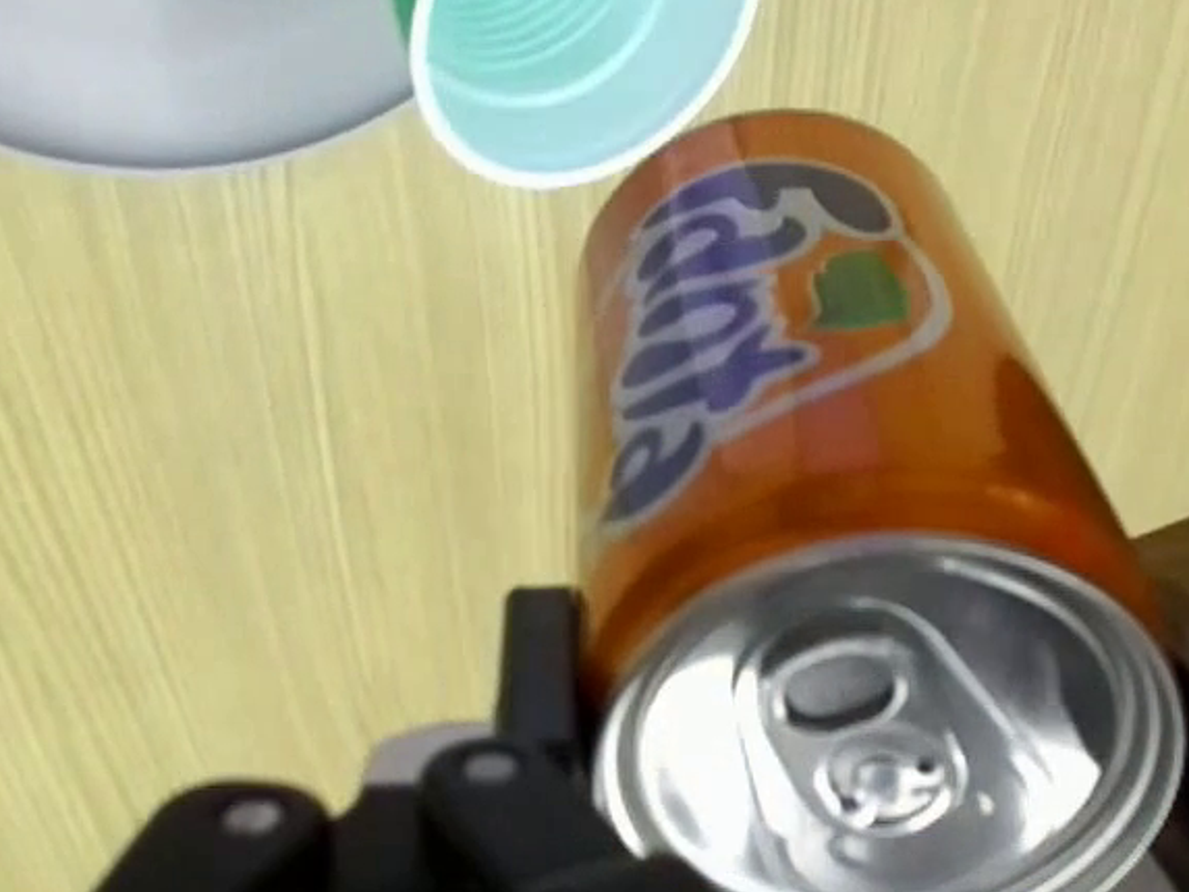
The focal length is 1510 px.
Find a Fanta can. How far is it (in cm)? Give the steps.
Position in the image: (872, 654)
Edges: (583, 563), (1117, 523)
Size in the image = √((1117 - 583)² + (563 - 523)²) = 535 px
Physical size ≈ 5.0 cm
Depth = focal length · physical size / size in the image = 1510 · 5.0 / 535 = 14.1 cm
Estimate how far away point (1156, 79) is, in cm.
63.3
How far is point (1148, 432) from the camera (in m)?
0.81
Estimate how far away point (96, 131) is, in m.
0.46
